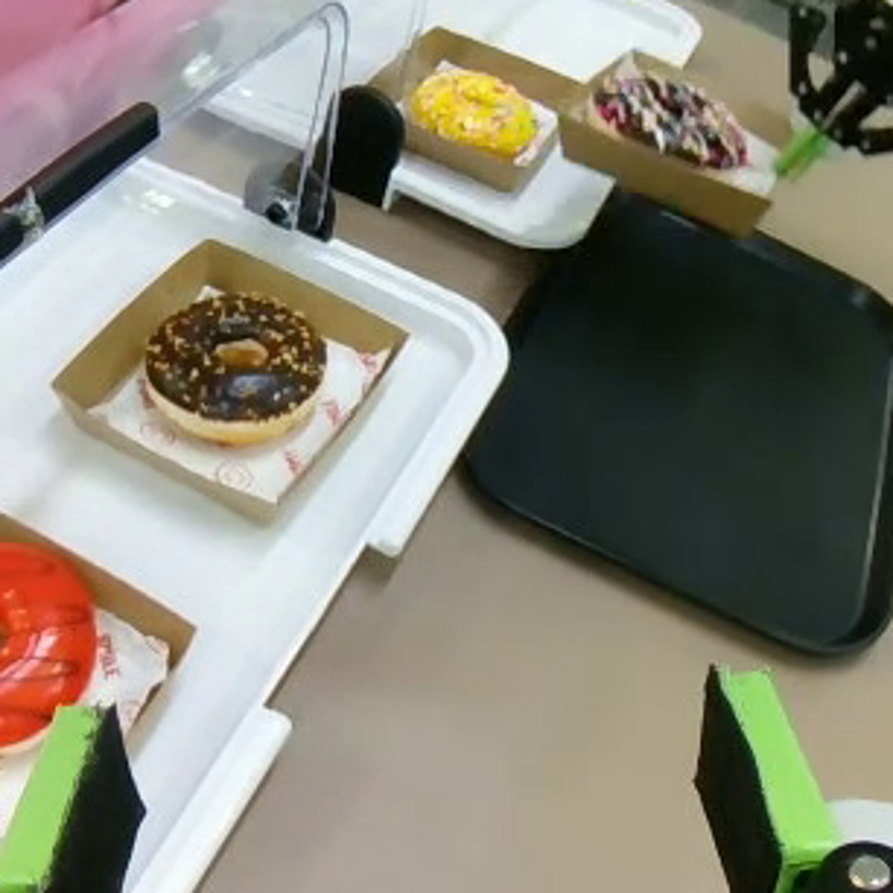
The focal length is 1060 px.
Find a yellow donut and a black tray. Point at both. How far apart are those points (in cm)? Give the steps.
Yellow donut: at (477, 109), depth ≈ 73.9 cm
Black tray: at (701, 410), depth ≈ 62.0 cm
Offset in the image plane ≈ 24.7 cm
Depth offset = 73.9 − 62.0 = 11.9 cm
Distance = √(offset in the image plane² + depth offset²) = √(24.7² + 11.9²) = 27.4 cm
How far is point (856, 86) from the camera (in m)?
0.569
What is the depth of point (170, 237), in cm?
63.2
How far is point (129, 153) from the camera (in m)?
0.366
